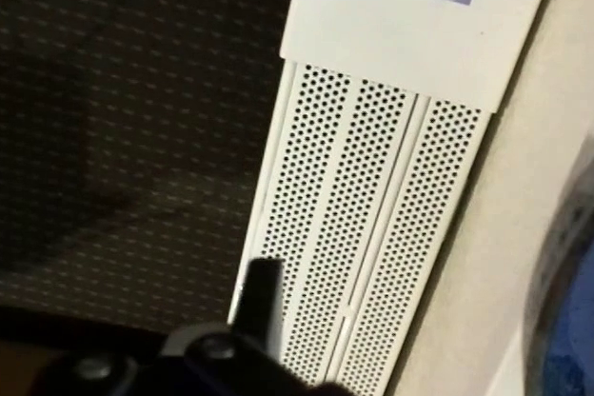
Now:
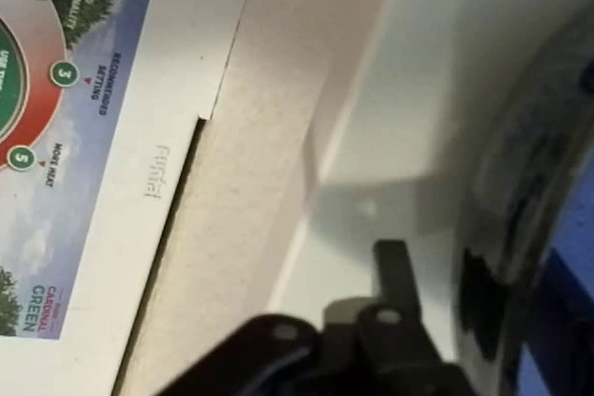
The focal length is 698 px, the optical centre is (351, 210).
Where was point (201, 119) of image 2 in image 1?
out of view
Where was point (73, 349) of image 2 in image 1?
[481, 20]
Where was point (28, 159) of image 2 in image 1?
out of view
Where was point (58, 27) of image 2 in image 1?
out of view
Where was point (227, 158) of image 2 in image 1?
out of view
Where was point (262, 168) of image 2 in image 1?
out of view
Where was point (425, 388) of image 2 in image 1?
on the gripper
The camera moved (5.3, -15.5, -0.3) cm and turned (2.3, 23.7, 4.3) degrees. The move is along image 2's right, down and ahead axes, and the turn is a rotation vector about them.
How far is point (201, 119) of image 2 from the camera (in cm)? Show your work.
Same point in image 1: out of view, so can't triangulate
Depth ≈ 33.8 cm
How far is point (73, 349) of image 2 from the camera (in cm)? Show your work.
Same point in image 1: (481, 20)
Lens distortion: small
With the camera's turn undone = (481, 20) rotated by (-2.3, -23.7, -4.3) degrees = (174, 50)
Disparity in y = 50 − 349 = -299 px
Pixels from centre = 50 − 210 = -160 px
Depth = (focal length × move down − pixels from centre × move ahead) ÷ disparity = (698 × (-15.5) − (-160) × (-0.3)) ÷ (-299) = (-10819 − 48) ÷ (-299) = -10867 ÷ (-299) = 36.3 cm
